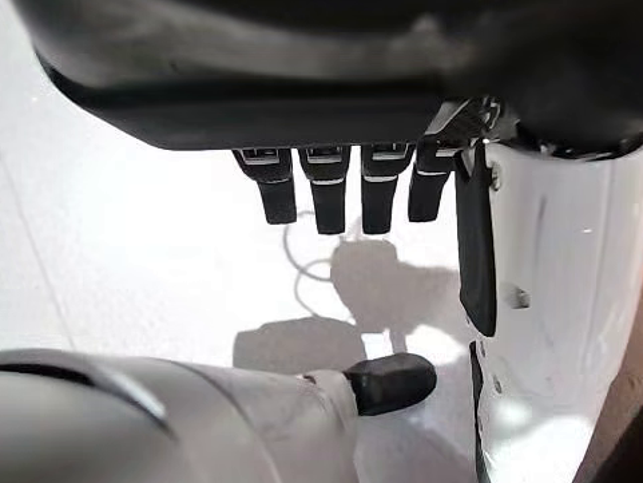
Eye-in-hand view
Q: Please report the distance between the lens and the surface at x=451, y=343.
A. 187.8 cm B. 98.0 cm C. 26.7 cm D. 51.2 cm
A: D
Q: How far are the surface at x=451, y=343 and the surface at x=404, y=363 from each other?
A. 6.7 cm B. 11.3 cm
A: A
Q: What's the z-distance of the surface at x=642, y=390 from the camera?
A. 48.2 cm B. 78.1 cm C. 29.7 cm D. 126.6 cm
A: A
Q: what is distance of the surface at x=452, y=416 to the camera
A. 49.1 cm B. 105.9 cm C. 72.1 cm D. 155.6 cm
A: A
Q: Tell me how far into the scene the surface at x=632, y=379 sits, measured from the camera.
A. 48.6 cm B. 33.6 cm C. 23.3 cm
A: A
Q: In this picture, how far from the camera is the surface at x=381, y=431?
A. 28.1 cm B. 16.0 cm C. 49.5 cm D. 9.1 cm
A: C
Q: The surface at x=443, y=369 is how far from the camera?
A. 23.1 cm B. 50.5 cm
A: B
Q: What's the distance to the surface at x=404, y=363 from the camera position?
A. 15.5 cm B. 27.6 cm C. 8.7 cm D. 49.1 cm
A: D
